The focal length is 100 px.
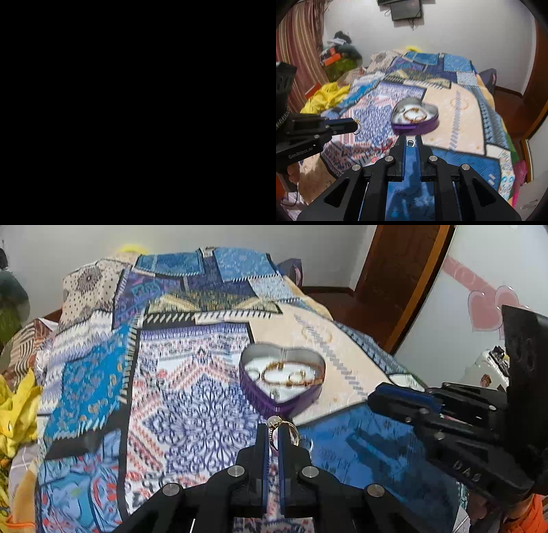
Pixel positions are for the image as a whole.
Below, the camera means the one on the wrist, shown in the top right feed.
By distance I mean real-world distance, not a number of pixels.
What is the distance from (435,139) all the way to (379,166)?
141 mm

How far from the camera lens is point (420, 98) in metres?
0.31

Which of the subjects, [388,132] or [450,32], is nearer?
[388,132]

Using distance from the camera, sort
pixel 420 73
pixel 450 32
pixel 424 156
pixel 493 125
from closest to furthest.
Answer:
pixel 424 156
pixel 493 125
pixel 420 73
pixel 450 32

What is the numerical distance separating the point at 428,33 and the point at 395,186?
149.3 cm

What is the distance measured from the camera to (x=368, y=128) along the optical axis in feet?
0.75

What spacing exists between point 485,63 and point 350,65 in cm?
211.4

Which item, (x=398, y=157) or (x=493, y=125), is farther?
(x=493, y=125)

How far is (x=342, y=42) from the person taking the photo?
3.839 ft

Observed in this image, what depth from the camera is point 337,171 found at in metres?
0.13

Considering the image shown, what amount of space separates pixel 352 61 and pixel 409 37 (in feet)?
3.44

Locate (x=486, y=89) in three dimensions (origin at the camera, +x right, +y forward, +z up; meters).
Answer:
(0.426, 0.449, 0.126)

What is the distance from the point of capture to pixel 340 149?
161 millimetres

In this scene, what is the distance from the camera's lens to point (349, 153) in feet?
0.54

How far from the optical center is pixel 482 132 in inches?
7.03

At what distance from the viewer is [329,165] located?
140 millimetres

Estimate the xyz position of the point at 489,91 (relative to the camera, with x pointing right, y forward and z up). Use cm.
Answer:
(100.8, 100.7, 26.7)
